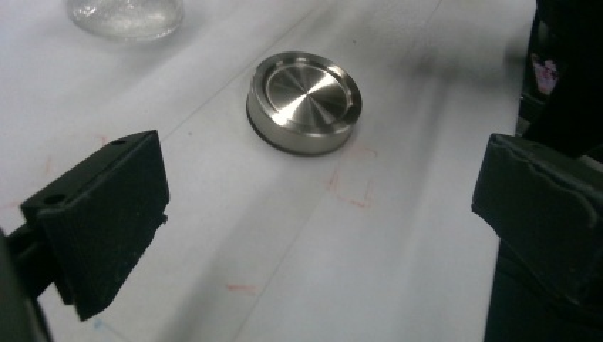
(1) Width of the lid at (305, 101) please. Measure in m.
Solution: 0.068 meters
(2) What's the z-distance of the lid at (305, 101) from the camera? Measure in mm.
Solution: About 189 millimeters.
